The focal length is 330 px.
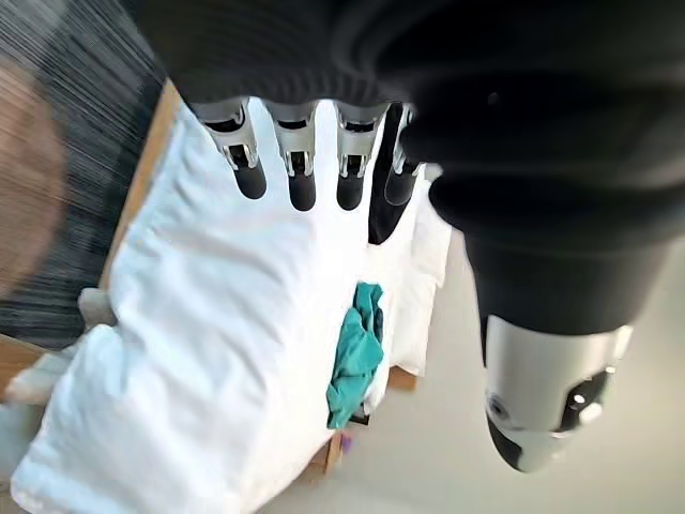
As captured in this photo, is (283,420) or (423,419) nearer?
(283,420)

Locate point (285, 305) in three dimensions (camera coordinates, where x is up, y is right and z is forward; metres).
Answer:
(-0.035, -0.077, 0.395)

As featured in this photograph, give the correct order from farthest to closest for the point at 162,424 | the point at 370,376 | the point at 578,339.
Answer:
the point at 370,376 → the point at 162,424 → the point at 578,339

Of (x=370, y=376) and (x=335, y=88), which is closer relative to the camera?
(x=335, y=88)

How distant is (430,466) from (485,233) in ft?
4.22

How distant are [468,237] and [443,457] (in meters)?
1.28

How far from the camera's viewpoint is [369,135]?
5.49 inches

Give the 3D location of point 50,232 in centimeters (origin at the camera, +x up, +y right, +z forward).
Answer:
(7.7, -53.3, 59.7)

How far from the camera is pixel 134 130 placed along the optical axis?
2.326ft

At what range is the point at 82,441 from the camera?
0.36 m

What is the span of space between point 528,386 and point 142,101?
2.931ft

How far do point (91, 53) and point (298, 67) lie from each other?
2.626 feet

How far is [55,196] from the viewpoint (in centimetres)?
59.2

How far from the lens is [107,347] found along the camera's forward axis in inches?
14.85

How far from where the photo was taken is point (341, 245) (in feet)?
1.54

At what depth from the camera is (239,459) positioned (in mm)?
386

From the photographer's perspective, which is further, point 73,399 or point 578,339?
point 73,399

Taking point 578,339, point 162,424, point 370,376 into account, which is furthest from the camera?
point 370,376

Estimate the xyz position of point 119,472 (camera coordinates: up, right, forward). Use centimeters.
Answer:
(-21.3, -24.9, 36.3)

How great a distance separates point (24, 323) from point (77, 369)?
0.34 meters

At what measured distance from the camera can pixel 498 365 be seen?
7.6 centimetres

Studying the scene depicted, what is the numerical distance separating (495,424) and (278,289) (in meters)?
0.33

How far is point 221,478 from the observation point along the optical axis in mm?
380
